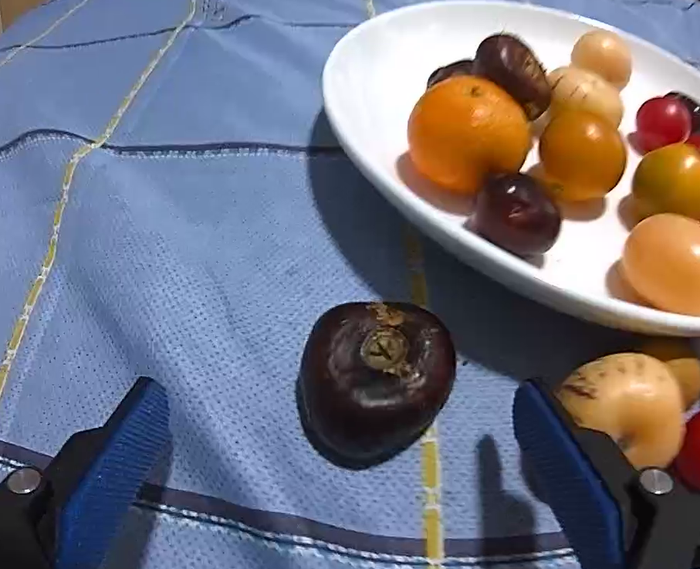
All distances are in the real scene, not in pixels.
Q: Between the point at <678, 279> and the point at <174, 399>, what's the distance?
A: Estimated: 15.9 cm.
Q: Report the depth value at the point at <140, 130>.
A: 22.7 cm or so.
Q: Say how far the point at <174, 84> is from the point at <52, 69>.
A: 12.6 cm
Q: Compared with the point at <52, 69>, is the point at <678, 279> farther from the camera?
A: No.
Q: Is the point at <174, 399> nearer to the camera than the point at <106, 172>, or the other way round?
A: That's the point at <174, 399>.
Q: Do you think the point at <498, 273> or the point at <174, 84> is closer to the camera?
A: The point at <498, 273> is the nearer one.
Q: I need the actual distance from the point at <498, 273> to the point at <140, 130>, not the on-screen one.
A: My estimate is 19.8 cm.
